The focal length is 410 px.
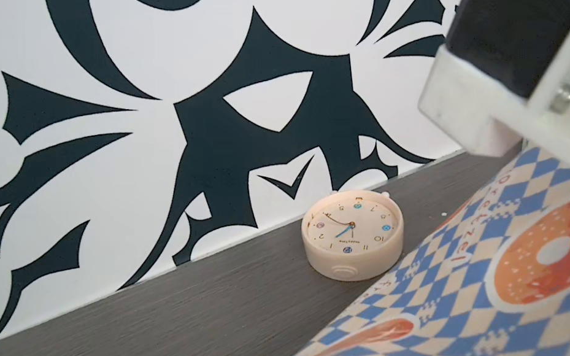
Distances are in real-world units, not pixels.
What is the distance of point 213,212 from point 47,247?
0.616 ft

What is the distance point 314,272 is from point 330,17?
296 mm

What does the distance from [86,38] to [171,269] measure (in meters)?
0.272

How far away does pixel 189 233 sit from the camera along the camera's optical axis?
567 mm

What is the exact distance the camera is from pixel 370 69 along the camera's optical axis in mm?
582

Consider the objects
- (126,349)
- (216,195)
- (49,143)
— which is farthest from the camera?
(216,195)

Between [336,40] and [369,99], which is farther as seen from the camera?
[369,99]

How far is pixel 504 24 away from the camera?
0.102 metres

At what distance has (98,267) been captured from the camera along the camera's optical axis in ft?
1.771

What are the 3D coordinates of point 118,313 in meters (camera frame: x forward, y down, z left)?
(0.489, 0.148, 0.186)

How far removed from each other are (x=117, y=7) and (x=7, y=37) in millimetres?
98

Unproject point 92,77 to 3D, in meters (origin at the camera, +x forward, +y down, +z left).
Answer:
(0.472, -0.092, 0.191)

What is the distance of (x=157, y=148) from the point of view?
518mm

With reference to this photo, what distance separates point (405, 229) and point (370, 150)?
0.501ft

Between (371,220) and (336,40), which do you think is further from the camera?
(336,40)

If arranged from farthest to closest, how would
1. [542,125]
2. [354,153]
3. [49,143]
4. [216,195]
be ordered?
[354,153]
[216,195]
[49,143]
[542,125]

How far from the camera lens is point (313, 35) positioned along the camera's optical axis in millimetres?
537

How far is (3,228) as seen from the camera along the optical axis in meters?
0.489

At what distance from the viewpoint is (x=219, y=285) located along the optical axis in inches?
19.58

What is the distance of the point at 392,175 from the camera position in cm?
65.8

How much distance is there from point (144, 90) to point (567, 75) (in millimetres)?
456

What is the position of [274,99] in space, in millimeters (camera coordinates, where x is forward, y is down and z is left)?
(548, -91, 8)
